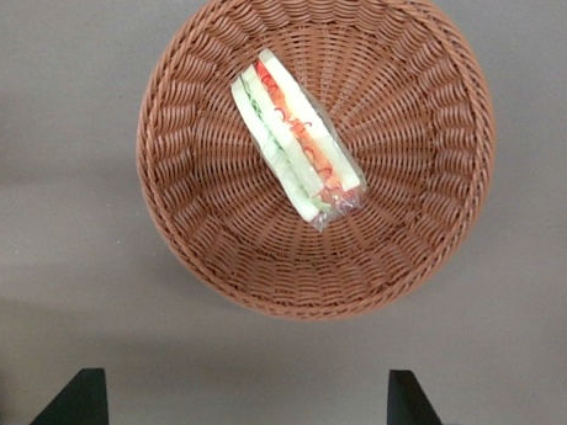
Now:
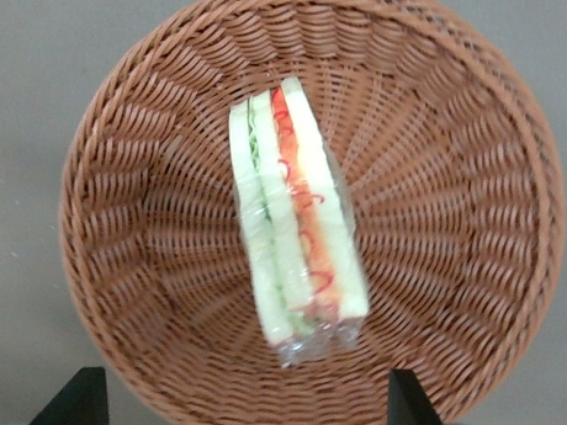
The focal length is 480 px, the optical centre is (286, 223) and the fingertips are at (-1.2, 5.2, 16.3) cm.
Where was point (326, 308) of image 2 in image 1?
[334, 189]
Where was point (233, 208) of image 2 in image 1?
[256, 154]
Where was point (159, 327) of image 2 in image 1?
[234, 255]
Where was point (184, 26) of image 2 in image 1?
[182, 42]
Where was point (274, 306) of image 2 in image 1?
[302, 198]
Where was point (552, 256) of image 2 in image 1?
[486, 110]
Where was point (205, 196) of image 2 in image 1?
[234, 153]
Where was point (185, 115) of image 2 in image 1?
[201, 101]
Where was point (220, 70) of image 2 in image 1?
[214, 62]
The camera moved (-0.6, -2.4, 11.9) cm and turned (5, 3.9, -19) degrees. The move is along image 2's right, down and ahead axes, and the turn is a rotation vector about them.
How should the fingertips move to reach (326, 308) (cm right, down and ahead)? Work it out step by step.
Same point in image 1: (334, 189)
Lens distortion: small
Corrected for the turn = (334, 189) rotated by (-5, -3.9, 19) degrees = (303, 242)
Shift in y = 242 - 308 = -66 px
Pixels from centre = 242 - 223 = 19 px
Depth = (focal length · move down - pixels from centre · move ahead) / shift = (480 · (-2.4) - 19 · 11.9) / (-66) = (-1152 - 226.1) / (-66) = -1378.1 / (-66) = 20.9 cm
Right of the camera = (x - centre x) · depth / focal length = (326 - 286) · 20.9 / 480 = 1.7 cm
Down from the camera = (y - centre y) · depth / focal length = (308 - 223) · 20.9 / 480 = 3.7 cm
From the fingertips = (right, down, depth) - fingertips = (1.7, 3.7, 20.9) - (-1.2, 5.2, 16.3) = (2.9, -1.5, 4.6) cm
Between the fingers? no
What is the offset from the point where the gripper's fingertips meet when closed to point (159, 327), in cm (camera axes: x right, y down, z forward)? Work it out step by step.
Same point in image 1: (234, 255)
Lens distortion: small
Corrected for the turn = (234, 255) rotated by (-5, -3.9, 19) degrees = (186, 273)
Shift in y = 273 - 327 = -54 px
Pixels from centre = 273 - 223 = 50 px
Depth = (focal length · move down - pixels from centre · move ahead) / shift = (480 · (-2.4) - 50 · 11.9) / (-54) = (-1152 - 595) / (-54) = -1747 / (-54) = 32.4 cm
Right of the camera = (x - centre x) · depth / focal length = (159 - 286) · 32.4 / 480 = -8.6 cm
Down from the camera = (y - centre y) · depth / focal length = (327 - 223) · 32.4 / 480 = 7.0 cm
From the fingertips = (right, down, depth) - fingertips = (-8.6, 7.0, 32.4) - (-1.2, 5.2, 16.3) = (-7.4, 1.8, 16.1) cm
Between the fingers? no
